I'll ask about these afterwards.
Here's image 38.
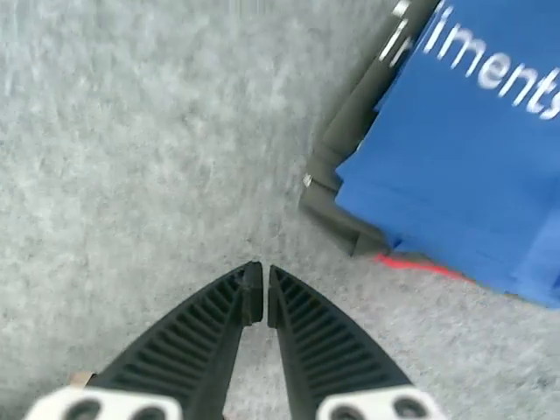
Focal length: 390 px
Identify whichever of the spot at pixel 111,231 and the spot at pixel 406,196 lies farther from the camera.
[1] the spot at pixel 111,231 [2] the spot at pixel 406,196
1
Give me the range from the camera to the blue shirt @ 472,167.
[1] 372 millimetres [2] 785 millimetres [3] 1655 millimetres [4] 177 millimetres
4
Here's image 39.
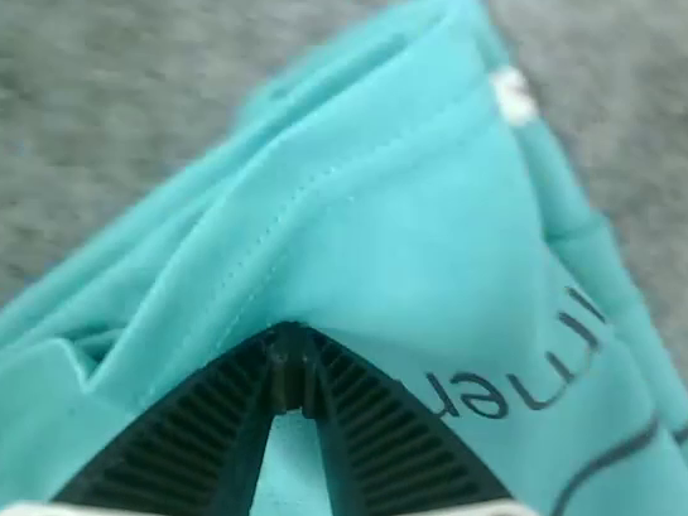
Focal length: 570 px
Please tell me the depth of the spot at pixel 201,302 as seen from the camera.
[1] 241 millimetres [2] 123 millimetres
2
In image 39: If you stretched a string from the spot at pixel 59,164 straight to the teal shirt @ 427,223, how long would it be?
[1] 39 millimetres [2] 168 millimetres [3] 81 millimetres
3
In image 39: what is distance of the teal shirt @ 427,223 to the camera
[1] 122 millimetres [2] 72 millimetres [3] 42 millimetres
1
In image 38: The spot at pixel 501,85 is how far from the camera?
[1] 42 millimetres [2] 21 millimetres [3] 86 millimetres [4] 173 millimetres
4
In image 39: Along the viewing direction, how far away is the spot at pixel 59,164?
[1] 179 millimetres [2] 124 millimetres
2
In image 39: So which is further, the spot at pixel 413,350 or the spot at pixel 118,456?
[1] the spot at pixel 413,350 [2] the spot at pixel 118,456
1
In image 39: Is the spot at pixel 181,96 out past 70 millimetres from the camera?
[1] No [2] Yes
2
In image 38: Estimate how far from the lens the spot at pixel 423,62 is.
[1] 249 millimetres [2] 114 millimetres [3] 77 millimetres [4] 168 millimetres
4
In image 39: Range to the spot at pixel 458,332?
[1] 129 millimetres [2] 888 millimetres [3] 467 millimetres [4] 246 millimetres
1
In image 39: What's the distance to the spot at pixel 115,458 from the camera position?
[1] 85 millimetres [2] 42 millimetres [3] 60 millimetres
1
